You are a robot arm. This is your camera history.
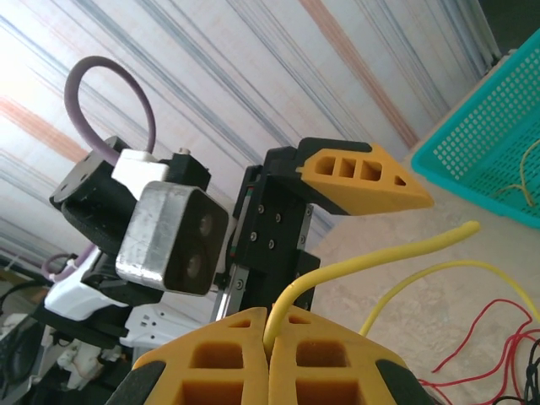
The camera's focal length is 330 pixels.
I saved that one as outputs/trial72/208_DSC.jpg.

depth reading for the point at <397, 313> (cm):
55
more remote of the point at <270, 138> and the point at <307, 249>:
point at <307, 249>
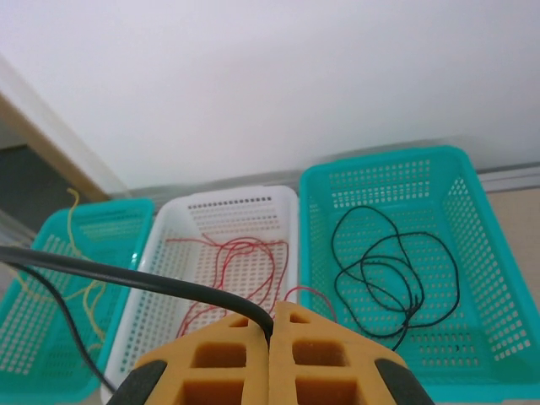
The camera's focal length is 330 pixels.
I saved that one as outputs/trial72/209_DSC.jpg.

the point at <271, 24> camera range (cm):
45
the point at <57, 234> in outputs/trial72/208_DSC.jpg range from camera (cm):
69
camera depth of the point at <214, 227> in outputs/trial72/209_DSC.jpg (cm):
65
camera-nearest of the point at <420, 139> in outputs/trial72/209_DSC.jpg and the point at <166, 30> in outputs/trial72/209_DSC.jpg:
point at <166, 30> in outputs/trial72/209_DSC.jpg
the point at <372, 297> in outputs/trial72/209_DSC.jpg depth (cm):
52
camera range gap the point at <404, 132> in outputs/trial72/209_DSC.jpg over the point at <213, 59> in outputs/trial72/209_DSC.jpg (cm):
8
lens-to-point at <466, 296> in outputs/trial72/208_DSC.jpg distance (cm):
49
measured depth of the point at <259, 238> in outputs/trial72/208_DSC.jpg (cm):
18
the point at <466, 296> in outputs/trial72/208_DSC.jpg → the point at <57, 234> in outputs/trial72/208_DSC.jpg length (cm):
77
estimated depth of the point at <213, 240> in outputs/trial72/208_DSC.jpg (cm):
15
